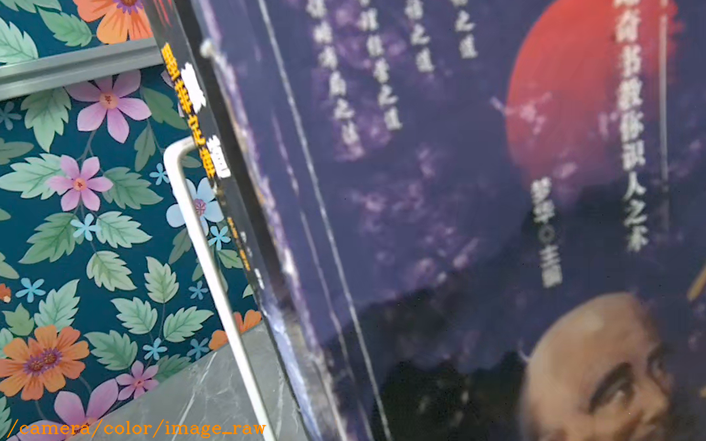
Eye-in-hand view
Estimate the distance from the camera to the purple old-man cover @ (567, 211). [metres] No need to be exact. Around 0.11 m.
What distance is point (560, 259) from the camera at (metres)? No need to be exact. Roughly 0.11 m from the viewpoint.
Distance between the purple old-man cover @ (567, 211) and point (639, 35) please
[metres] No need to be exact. Around 0.04 m, point to point.
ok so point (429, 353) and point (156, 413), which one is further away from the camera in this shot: It would be point (156, 413).
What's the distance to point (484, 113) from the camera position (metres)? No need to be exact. Close to 0.10 m.
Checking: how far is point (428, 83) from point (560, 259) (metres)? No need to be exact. It's about 0.05 m.
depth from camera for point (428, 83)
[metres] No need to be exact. 0.09 m.
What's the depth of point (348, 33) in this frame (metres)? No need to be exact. 0.09 m, roughly.
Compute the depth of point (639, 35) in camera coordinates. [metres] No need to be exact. That's 0.10 m.
